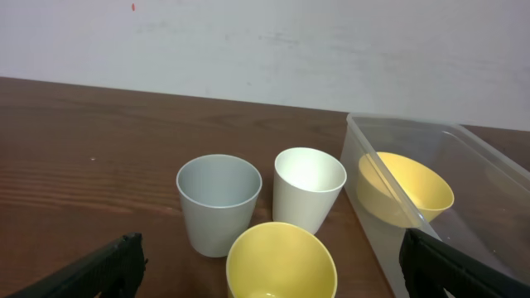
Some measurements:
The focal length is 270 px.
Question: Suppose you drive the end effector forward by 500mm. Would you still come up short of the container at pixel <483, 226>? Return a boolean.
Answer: False

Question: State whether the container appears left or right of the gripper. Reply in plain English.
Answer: Going by the photo, right.

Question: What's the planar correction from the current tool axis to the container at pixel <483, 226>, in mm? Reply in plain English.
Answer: You'd move 279mm right and 168mm down.

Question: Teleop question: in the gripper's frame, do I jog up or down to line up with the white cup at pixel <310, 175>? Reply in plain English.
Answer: You'd move down.

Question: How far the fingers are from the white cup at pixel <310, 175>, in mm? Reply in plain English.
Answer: 232mm.

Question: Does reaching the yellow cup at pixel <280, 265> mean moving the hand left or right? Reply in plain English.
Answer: The answer is right.

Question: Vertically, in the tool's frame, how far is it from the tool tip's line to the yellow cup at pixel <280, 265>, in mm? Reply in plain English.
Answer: 115mm down in the wrist view.

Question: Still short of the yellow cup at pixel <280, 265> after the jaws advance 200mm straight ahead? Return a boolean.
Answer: False

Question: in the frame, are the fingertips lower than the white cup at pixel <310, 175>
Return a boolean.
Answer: True.

